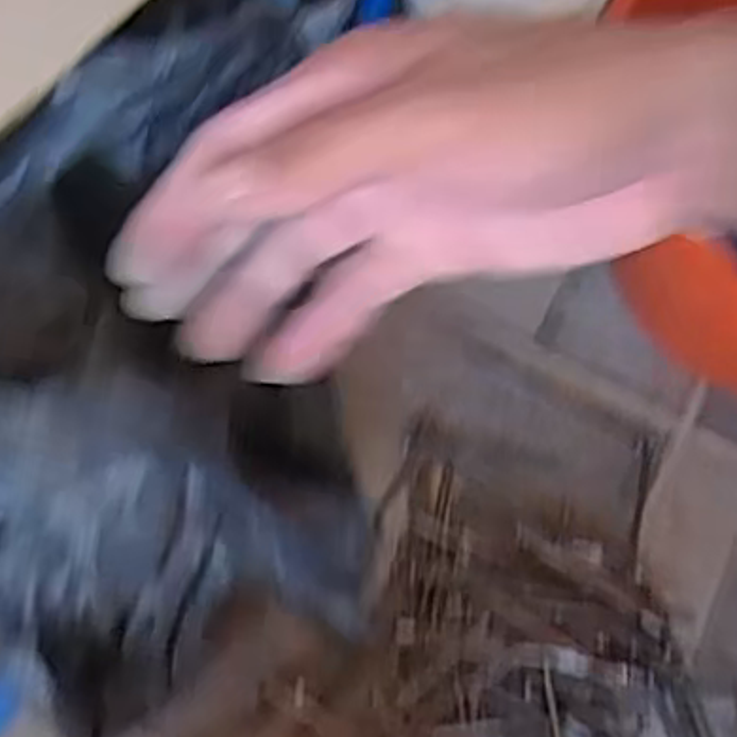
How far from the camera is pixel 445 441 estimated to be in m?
0.558

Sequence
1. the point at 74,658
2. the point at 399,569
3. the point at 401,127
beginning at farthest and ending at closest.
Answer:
the point at 399,569 > the point at 74,658 > the point at 401,127

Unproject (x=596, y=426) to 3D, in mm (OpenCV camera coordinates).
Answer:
(115, 28, 581)

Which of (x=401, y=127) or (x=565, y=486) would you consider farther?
(x=565, y=486)

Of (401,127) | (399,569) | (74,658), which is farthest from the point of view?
(399,569)

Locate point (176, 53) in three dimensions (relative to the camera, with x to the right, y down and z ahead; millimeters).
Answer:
(-70, -115, 395)

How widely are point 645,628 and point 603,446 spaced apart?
96 mm

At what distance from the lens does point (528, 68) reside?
10.15 inches

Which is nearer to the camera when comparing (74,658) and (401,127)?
(401,127)

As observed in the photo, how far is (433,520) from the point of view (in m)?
0.535

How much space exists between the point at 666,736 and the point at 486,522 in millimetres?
116

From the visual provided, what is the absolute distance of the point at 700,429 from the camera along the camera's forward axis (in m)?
0.585

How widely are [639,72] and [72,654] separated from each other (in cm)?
32.5

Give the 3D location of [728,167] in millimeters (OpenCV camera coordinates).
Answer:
(92, -52, 287)

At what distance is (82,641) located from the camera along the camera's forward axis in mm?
458

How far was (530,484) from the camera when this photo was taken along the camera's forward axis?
0.559 metres

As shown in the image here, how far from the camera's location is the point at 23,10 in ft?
1.377

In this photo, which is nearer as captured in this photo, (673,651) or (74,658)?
(74,658)

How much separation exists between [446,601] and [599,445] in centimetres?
12.7

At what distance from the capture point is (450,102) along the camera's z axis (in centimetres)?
25.3

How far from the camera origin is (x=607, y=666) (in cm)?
49.6

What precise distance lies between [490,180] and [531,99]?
0.021 metres

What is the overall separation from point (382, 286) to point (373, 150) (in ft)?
0.242
